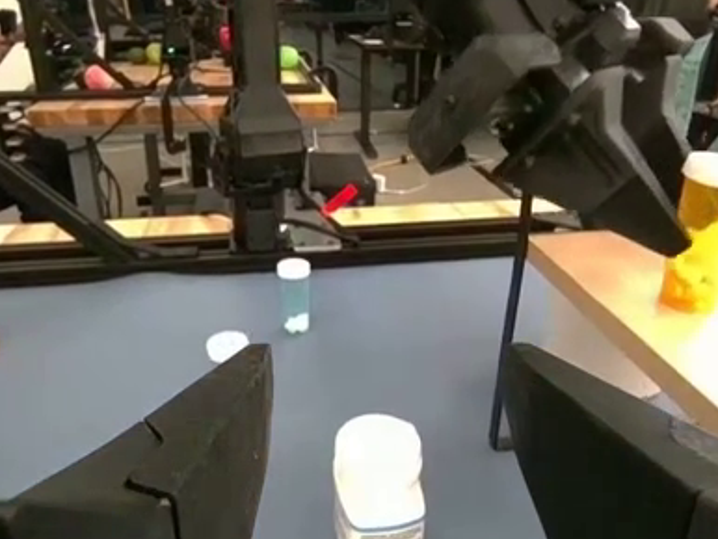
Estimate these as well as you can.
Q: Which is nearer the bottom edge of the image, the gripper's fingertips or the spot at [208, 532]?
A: the spot at [208, 532]
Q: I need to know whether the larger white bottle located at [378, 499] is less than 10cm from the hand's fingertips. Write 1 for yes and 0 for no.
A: 0
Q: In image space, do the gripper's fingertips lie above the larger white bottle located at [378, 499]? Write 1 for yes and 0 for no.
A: 1
